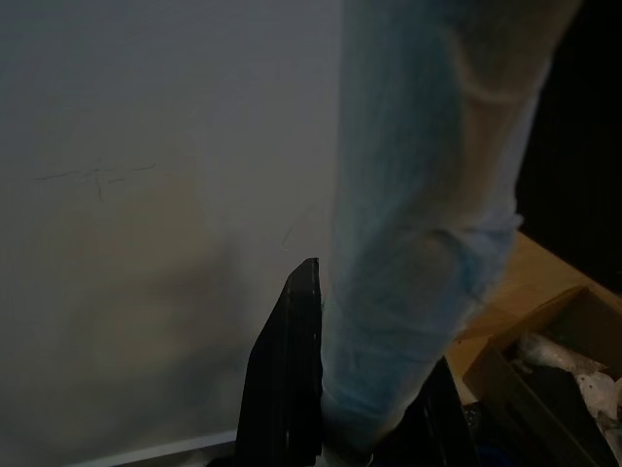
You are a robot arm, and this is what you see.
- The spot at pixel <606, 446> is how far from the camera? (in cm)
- ~75.5 cm
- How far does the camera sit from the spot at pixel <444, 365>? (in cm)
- ~7.1 cm
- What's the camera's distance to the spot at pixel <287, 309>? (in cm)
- ~7.8 cm
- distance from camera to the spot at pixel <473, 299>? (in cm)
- ~6.1 cm
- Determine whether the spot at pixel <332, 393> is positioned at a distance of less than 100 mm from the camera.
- yes
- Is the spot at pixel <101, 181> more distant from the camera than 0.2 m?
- yes
